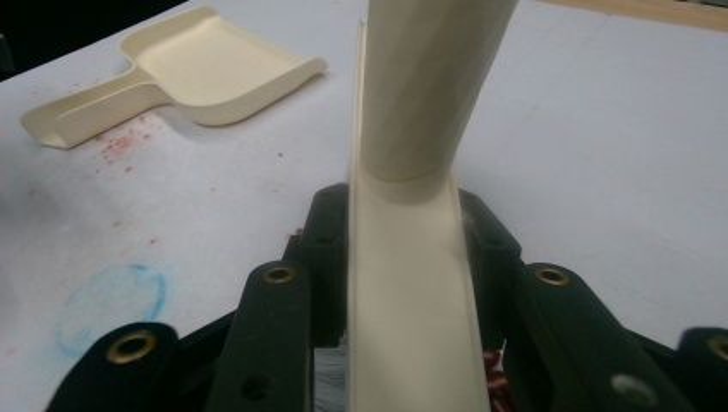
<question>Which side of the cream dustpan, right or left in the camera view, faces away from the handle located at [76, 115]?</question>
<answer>right</answer>
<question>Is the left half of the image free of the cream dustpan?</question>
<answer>no</answer>
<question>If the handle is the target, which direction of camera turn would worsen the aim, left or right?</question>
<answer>right</answer>
